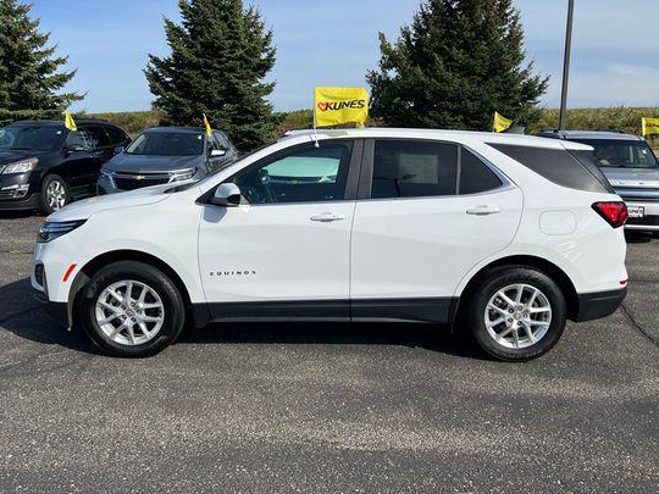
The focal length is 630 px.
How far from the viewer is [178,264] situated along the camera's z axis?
455 cm

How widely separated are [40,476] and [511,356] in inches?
126

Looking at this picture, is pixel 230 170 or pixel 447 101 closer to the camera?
pixel 230 170

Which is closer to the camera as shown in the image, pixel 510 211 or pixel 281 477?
pixel 281 477

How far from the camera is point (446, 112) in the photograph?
24154 mm

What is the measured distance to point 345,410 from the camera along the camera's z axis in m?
3.93

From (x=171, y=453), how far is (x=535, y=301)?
2781 millimetres

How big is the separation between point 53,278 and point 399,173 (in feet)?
8.72

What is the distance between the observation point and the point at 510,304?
4.65m

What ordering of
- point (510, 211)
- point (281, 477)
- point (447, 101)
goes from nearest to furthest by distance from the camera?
point (281, 477) → point (510, 211) → point (447, 101)

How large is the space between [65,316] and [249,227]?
1.53 m

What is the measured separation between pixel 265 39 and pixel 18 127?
50.8ft

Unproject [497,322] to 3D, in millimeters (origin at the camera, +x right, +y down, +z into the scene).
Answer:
(1232, 555, 4663)

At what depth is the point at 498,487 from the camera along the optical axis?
10.3ft

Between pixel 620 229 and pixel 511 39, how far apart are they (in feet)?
73.4

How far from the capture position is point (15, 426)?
3647mm

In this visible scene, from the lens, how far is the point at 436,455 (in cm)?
341

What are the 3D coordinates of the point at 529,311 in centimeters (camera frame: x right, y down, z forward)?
(146, 47, 465)

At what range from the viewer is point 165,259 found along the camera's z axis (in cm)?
454

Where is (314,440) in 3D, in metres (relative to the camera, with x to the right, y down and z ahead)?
(-0.09, 1.08, 3.55)

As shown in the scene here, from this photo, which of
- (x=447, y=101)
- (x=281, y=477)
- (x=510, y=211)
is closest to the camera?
(x=281, y=477)

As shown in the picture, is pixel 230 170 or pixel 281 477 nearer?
pixel 281 477

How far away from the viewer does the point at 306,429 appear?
3674mm
